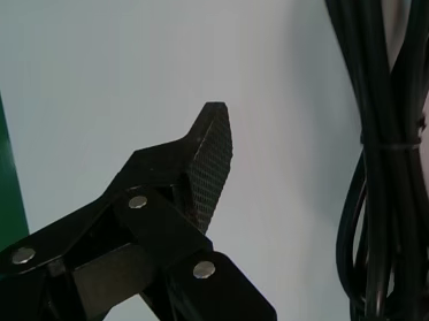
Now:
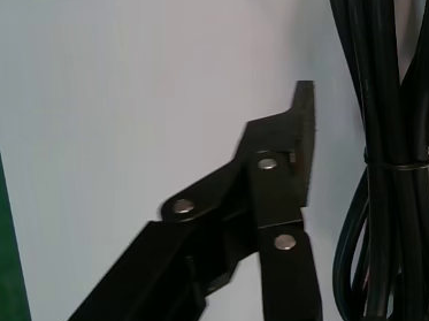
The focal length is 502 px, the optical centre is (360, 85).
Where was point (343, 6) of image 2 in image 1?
[337, 0]
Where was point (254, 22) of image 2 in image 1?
[255, 22]
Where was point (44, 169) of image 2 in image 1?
[58, 174]
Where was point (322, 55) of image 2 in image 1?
[319, 48]
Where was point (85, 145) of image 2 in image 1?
[98, 148]
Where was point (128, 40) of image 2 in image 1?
[136, 45]
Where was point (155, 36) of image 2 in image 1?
[162, 39]
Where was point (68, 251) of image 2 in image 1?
hidden
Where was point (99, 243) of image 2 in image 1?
hidden
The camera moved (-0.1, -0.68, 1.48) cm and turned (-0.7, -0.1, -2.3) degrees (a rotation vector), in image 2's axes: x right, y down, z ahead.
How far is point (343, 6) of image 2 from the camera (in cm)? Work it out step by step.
Same point in image 1: (337, 0)
Lens distortion: small
Corrected for the turn = (337, 0) rotated by (0.7, 0.1, 2.3) degrees = (341, -7)
Disparity in y = -7 - 6 = -13 px
Pixels from centre = -7 - 85 = -92 px
Depth = (focal length * move down - pixels from centre * move ahead) / disparity = (502 * (-0.68) - (-92) * 1.48) / (-13) = (-341.36 - (-136.16)) / (-13) = -205.2 / (-13) = 15.8 cm
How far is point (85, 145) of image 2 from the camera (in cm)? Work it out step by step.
Same point in image 1: (98, 148)
Lens distortion: small
Corrected for the turn = (98, 148) rotated by (0.7, 0.1, 2.3) degrees = (97, 131)
Disparity in y = 131 - 145 = -14 px
Pixels from centre = 131 - 85 = 46 px
Depth = (focal length * move down - pixels from centre * move ahead) / disparity = (502 * (-0.68) - 46 * 1.48) / (-14) = (-341.36 - 68.08) / (-14) = -409.44 / (-14) = 29.2 cm
